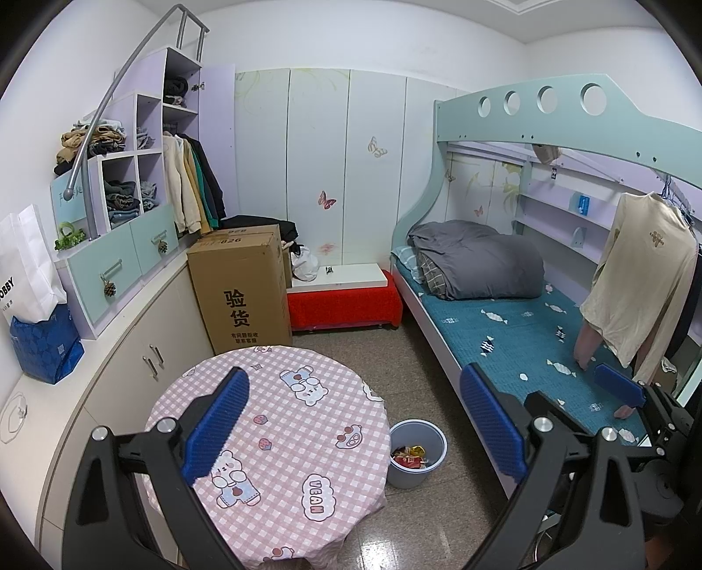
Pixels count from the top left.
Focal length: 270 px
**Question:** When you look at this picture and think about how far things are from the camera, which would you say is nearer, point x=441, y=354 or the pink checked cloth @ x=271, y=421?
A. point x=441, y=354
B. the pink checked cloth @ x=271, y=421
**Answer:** B

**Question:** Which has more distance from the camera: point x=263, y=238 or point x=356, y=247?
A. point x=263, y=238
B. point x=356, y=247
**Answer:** B

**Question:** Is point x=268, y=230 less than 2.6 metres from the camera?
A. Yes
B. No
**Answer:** A

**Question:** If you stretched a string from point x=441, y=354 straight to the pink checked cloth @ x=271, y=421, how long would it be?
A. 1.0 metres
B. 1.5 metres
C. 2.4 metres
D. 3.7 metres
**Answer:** A

